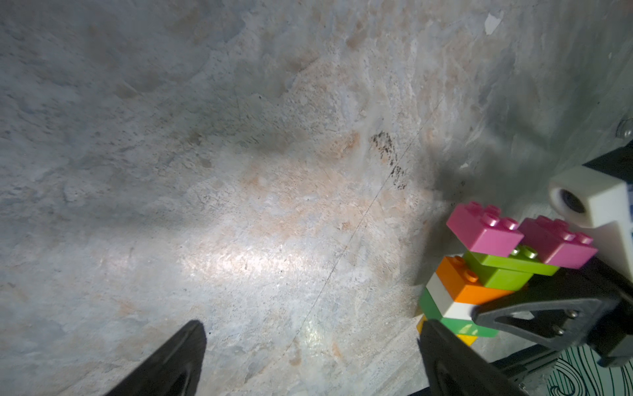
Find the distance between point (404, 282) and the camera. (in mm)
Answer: 233
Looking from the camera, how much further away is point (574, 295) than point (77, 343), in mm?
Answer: 42
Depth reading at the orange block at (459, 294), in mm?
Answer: 185
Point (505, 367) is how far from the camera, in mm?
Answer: 409
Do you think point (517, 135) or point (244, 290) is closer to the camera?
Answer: point (244, 290)
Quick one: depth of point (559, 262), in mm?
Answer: 175
